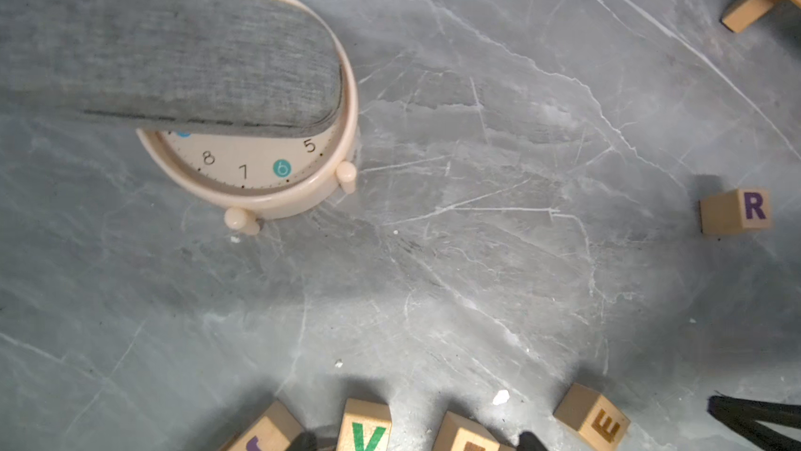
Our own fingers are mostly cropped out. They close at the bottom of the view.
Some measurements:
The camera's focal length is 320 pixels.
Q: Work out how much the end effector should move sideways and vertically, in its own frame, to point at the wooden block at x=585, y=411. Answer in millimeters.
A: Right: 114 millimeters and down: 93 millimeters
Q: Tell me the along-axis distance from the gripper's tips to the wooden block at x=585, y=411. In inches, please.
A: 3.6 inches
